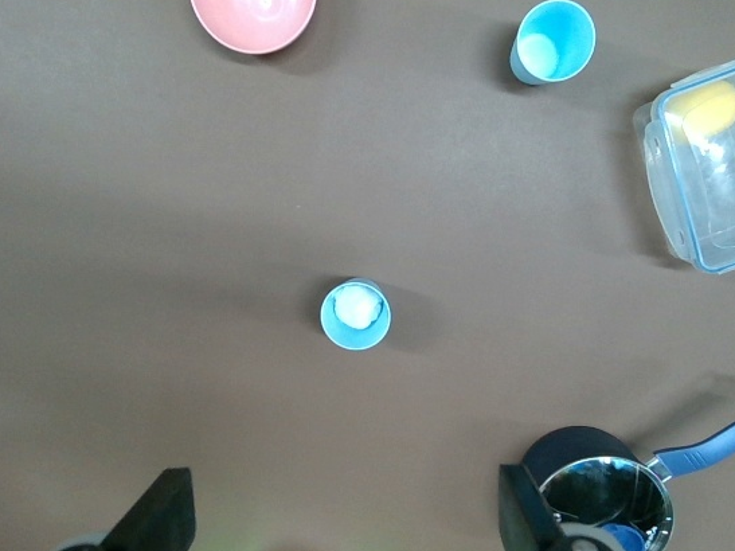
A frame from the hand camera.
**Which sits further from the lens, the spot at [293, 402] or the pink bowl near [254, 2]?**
The spot at [293, 402].

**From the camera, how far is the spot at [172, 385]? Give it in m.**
0.686 m.

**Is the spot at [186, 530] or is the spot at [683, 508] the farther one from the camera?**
The spot at [683, 508].

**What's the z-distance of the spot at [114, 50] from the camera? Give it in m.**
0.607 m.

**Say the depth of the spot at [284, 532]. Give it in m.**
0.721 m.

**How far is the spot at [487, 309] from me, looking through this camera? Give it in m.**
0.638 m.

